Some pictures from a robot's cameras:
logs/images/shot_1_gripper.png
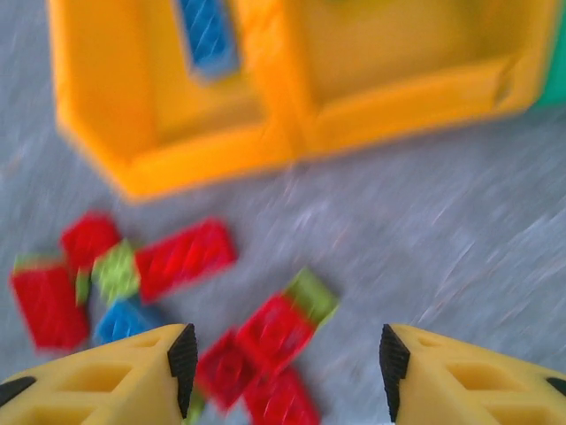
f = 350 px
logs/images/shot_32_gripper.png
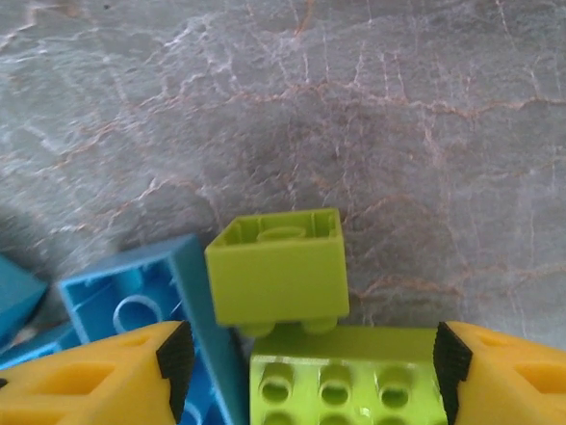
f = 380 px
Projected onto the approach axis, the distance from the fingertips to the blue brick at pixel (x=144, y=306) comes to 0.4 inches.
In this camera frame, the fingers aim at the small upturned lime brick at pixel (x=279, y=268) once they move up.
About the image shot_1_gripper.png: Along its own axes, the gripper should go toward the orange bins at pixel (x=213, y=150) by 1.7 inches to the left and 0.6 inches up.
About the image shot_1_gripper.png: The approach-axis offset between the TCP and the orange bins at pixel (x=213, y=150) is 5.0 inches.
